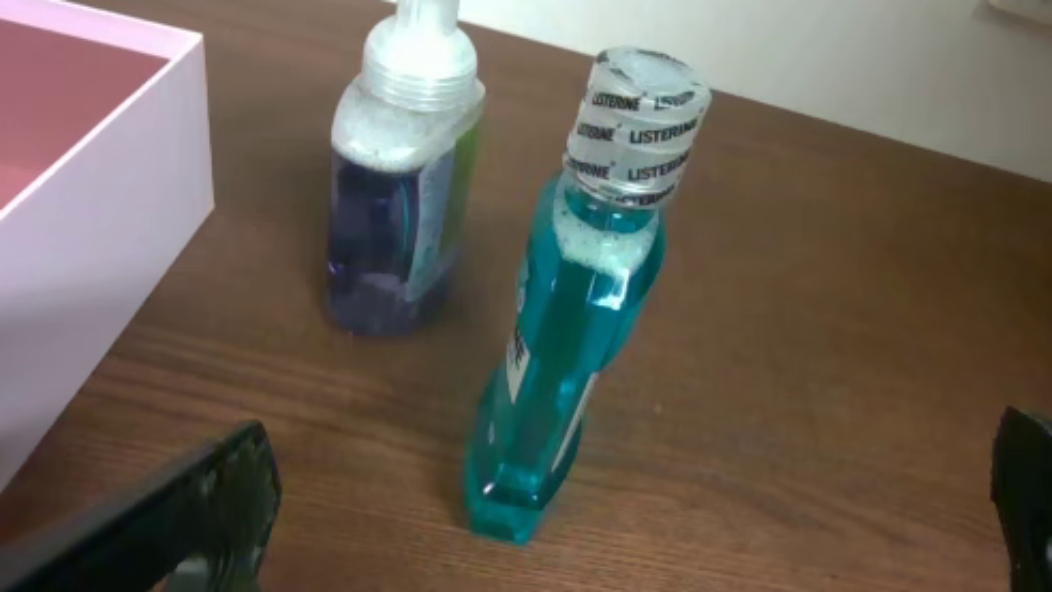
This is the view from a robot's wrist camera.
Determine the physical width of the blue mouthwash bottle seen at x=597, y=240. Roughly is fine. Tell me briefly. To grasp the blue mouthwash bottle seen at x=597, y=240, the gripper must open about 0.04 metres.
